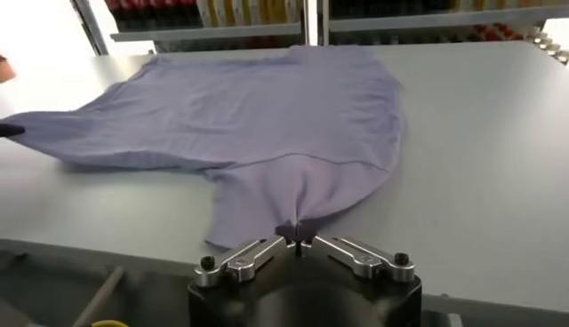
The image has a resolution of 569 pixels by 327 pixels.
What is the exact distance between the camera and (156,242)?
299 millimetres

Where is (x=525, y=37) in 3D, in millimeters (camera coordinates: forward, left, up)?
(1132, -921, 502)

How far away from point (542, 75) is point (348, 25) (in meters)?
0.76

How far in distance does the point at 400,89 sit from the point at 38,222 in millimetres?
541

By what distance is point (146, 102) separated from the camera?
55.2cm

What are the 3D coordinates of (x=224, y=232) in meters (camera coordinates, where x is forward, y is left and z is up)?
(0.291, 0.063, -0.064)

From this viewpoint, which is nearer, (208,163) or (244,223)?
(244,223)

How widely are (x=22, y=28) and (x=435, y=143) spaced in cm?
288.1

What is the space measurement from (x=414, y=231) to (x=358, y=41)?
48.61 inches

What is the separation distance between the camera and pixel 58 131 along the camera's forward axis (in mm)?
437

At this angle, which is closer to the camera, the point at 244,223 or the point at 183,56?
the point at 244,223

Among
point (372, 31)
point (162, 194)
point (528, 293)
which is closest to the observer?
point (528, 293)

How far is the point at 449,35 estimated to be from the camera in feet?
4.10

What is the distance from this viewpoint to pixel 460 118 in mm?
415

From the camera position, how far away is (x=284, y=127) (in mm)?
435

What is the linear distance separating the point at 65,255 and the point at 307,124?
1.091 ft

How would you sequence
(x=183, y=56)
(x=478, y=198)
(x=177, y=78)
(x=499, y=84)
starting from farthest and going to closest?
(x=183, y=56), (x=177, y=78), (x=499, y=84), (x=478, y=198)

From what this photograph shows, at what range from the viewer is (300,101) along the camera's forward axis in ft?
1.62

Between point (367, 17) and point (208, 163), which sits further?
point (367, 17)

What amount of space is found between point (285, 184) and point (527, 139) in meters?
0.31

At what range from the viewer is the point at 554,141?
1.179 feet

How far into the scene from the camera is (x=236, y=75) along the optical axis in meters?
0.61

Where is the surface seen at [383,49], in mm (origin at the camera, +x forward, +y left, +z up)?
(641, -209, 258)
